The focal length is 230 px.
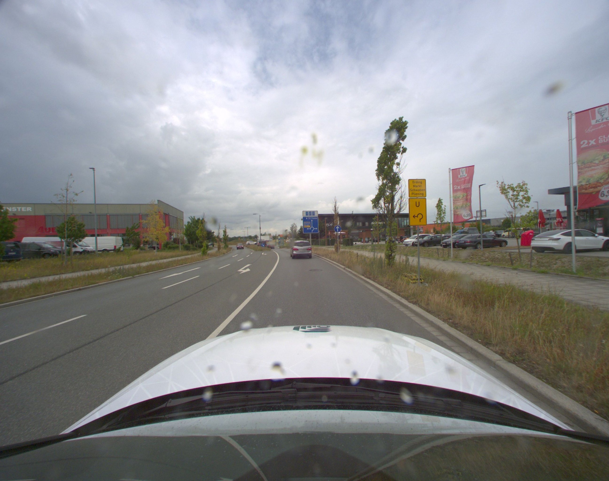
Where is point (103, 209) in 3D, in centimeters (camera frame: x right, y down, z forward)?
(-4923, -713, 5466)

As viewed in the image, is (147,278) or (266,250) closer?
(147,278)

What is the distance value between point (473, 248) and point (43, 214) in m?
82.5

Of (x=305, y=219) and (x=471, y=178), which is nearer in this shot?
(x=471, y=178)

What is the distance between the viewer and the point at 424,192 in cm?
744

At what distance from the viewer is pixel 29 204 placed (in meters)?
50.8

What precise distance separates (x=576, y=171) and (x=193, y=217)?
60.2 metres

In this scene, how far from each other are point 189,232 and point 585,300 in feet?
180

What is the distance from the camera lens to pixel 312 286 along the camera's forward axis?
7.69 meters

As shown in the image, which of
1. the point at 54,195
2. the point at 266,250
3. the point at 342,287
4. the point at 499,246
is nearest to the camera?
the point at 342,287

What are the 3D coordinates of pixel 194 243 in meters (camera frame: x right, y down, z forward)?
(-32.72, 1.30, 65.10)

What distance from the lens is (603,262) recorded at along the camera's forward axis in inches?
467

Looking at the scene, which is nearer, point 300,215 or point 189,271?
point 189,271

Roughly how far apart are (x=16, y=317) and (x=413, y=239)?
114ft

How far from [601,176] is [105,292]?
19585mm

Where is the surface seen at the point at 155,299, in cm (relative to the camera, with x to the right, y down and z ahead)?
(-436, 169, 650)

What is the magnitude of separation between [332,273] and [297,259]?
846cm

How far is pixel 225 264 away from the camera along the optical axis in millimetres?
17793

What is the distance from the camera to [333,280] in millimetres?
8679

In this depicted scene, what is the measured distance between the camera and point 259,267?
44.7ft

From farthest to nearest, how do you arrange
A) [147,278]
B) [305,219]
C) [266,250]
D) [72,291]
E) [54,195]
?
[266,250] → [305,219] → [54,195] → [147,278] → [72,291]

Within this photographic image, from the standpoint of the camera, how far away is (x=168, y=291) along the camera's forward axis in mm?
7574

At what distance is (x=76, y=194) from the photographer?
16774 mm
